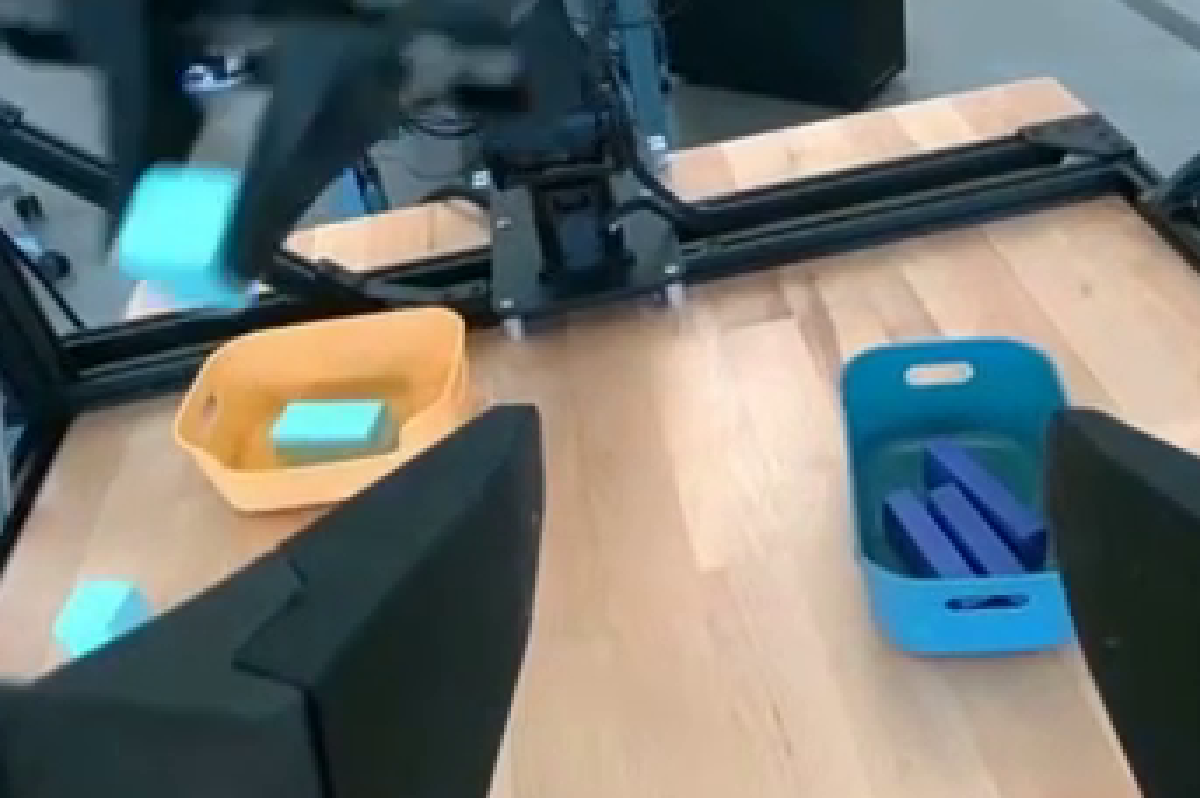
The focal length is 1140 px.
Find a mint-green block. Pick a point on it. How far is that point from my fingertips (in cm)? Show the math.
Where the fingertips would meet: at (786, 479), depth ≈ 10.9 cm
Mint-green block: at (106, 593), depth ≈ 55.2 cm
Ahead = object depth - fingertip depth = 55.2 - 10.9 = 44.3 cm
Right of the fingertips ≈ -29.0 cm
Down from the fingertips ≈ 13.2 cm
Total distance = √(ahead² + right² + down²) = √(44.3² + (-29.0)² + 13.2²) = 54.6 cm
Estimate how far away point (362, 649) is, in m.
0.068
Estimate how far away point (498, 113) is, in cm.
39.9
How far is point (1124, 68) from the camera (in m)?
2.793
